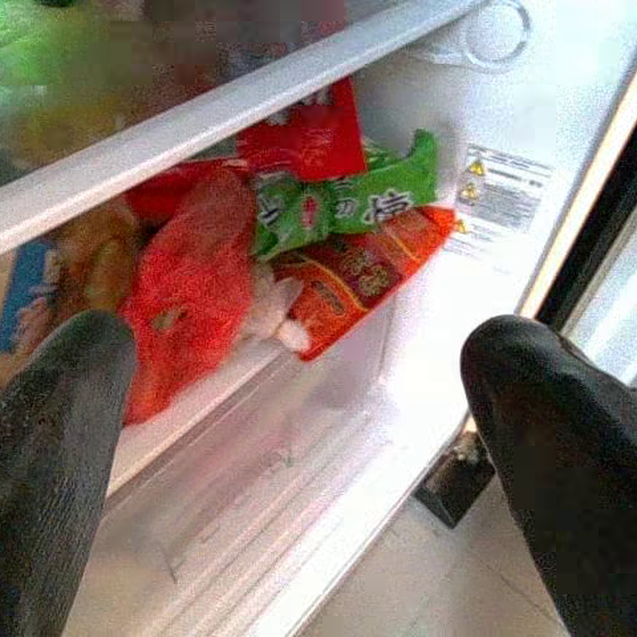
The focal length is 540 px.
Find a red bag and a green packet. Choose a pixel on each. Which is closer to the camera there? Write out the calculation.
Red bag: pixel (186, 305), depth ~ 38.7 cm
Green packet: pixel (299, 212), depth ~ 44.1 cm
Depths: 38.7 < 44.1
Closer: red bag
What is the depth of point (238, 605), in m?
0.52
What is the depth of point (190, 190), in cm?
37.8
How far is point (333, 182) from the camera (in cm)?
45.5
